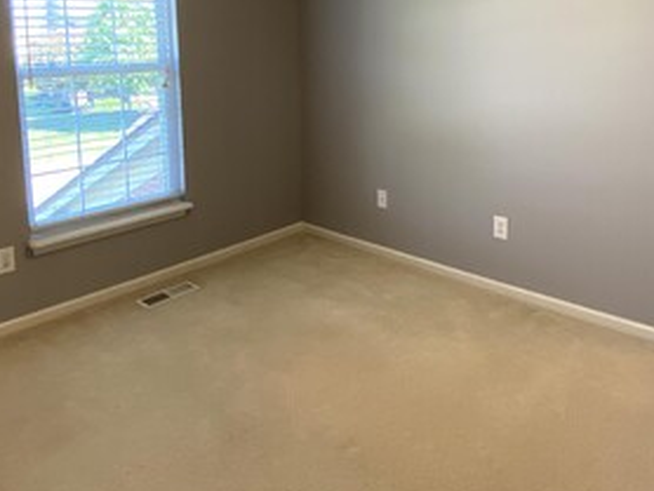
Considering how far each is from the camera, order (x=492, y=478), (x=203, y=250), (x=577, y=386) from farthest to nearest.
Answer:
1. (x=203, y=250)
2. (x=577, y=386)
3. (x=492, y=478)

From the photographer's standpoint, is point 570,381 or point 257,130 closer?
point 570,381

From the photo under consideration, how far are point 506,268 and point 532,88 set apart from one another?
0.96 m

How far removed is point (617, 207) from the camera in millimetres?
2955

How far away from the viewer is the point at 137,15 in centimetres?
325

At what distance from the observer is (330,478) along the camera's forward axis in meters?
2.23

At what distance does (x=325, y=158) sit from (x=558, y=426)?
89.6 inches

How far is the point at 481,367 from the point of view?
282 centimetres

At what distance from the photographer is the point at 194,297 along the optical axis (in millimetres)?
3526

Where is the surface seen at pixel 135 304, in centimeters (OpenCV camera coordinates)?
(-99, 27, 347)

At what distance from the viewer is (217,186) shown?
389 centimetres

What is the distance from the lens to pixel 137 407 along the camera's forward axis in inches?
103

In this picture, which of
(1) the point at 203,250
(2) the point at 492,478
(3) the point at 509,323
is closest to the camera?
(2) the point at 492,478

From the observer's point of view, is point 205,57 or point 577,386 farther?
point 205,57

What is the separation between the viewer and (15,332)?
3179 millimetres

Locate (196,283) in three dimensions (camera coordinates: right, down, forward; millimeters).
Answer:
(-728, 173, 3703)

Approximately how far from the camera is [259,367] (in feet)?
9.38

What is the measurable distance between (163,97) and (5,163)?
0.90 m

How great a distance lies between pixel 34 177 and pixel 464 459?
7.43 ft

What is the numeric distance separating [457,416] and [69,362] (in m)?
1.64

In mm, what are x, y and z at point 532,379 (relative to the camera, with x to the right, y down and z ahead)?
(825, 503, 2729)

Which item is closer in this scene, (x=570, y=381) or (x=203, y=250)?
(x=570, y=381)

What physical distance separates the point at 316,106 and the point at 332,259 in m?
0.99
